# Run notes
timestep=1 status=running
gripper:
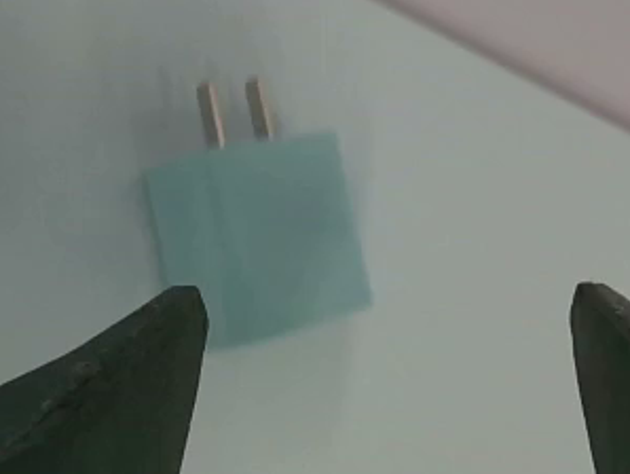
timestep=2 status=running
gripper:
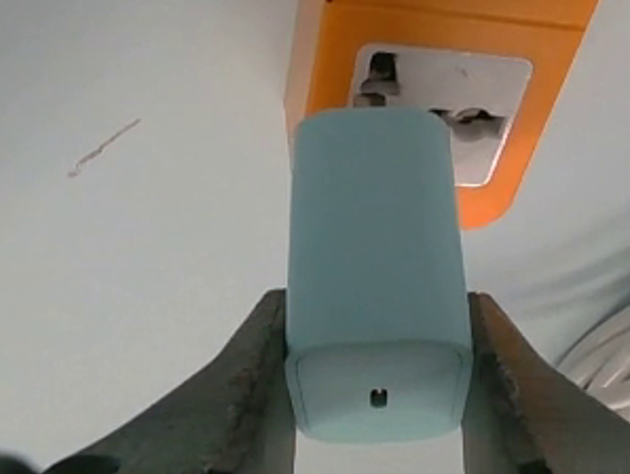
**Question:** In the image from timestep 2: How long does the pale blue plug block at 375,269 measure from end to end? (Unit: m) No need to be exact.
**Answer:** 0.06

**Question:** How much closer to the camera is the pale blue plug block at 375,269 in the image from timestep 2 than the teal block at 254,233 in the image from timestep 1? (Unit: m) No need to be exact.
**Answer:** 0.05

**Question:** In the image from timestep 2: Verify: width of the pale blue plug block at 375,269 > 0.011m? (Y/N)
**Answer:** Y

